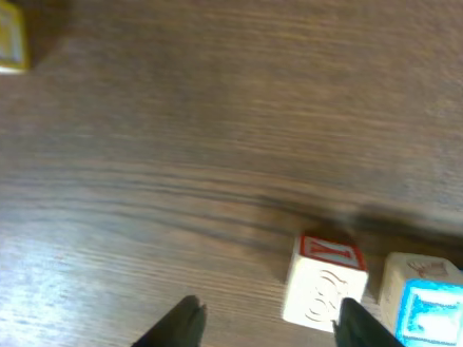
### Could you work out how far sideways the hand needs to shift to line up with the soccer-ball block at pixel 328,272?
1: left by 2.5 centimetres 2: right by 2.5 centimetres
2

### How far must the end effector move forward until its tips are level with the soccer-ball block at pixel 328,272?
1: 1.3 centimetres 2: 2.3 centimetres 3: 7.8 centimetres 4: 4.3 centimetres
4

